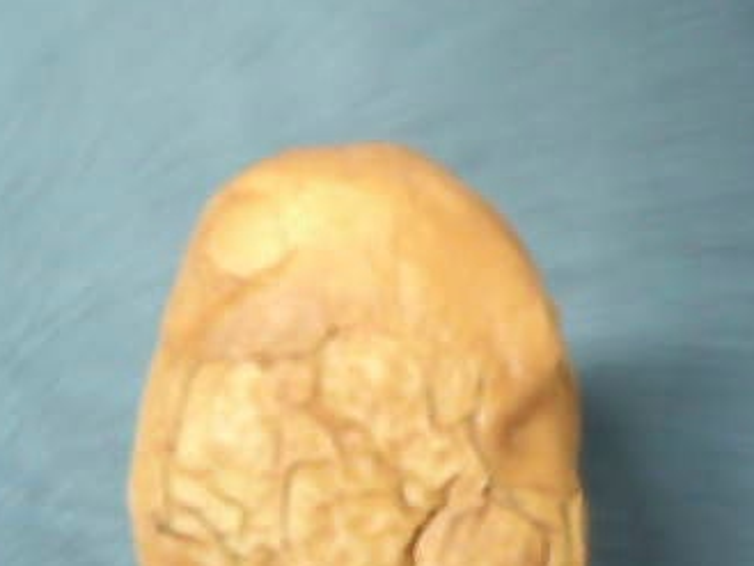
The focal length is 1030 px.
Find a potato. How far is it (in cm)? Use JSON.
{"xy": [358, 502], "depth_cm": 9.0}
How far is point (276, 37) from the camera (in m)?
0.22
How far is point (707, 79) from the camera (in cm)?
21.5
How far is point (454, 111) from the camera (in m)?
0.22
